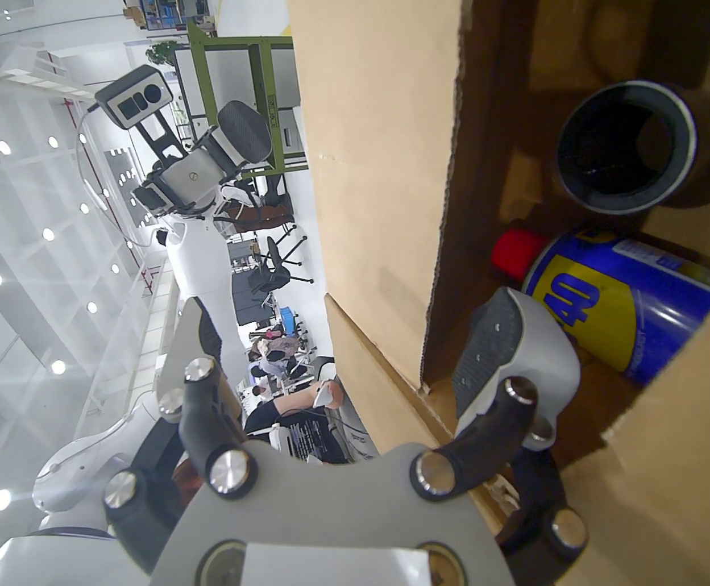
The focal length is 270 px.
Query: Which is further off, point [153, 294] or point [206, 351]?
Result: My answer is point [153, 294].
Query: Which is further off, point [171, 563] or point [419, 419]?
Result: My answer is point [419, 419].
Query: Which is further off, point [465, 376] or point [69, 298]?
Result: My answer is point [69, 298].
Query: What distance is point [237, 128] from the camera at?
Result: Roughly 24.9 centimeters.
